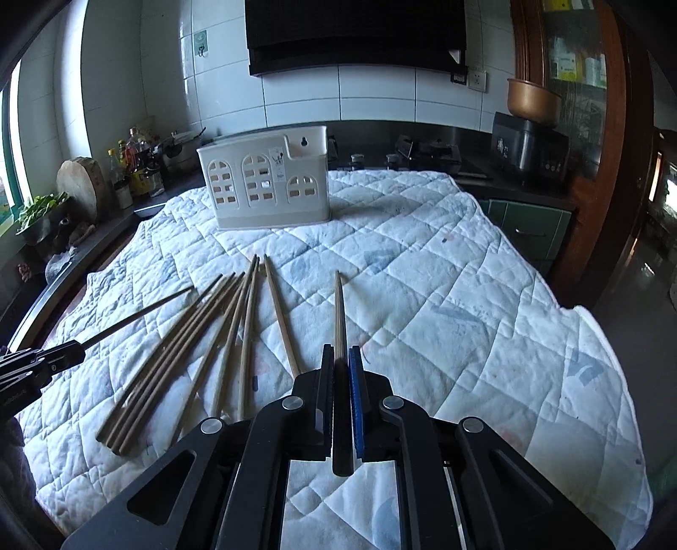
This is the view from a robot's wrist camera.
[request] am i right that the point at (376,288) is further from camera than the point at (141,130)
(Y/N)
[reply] N
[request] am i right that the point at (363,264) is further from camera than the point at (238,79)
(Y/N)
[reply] N
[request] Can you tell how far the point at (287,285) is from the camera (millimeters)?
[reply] 281
